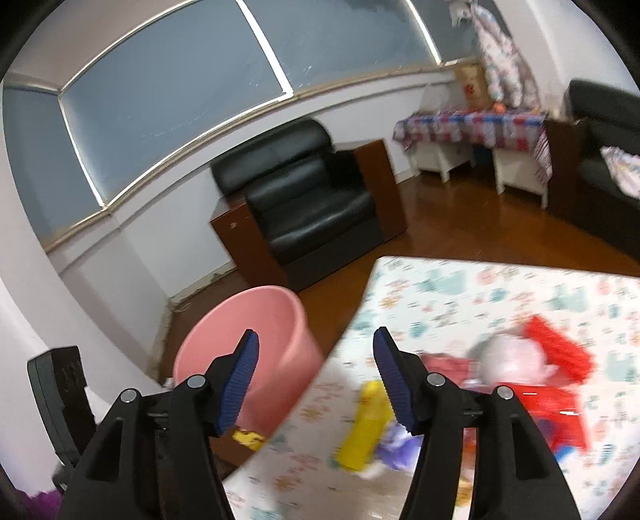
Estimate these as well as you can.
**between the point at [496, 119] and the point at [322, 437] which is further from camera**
The point at [496, 119], it's more distant.

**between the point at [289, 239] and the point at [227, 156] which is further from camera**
The point at [227, 156], it's more distant.

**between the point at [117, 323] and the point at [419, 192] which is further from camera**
The point at [419, 192], it's more distant.

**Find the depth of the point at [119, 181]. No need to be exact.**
Its depth is about 124 centimetres.

